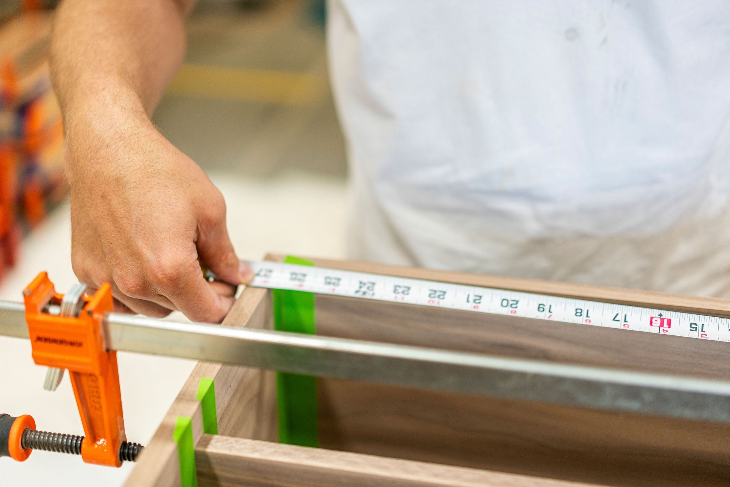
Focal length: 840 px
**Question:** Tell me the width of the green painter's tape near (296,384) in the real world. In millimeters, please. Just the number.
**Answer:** 30

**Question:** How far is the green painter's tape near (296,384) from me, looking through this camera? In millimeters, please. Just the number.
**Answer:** 681

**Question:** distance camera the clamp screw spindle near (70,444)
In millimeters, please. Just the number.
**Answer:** 524

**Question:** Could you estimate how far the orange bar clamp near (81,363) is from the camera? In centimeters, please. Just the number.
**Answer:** 49.9

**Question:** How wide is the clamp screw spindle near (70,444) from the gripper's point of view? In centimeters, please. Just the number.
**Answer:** 1.1

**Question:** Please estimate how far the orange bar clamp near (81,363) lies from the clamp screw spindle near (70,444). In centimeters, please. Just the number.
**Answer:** 6.1

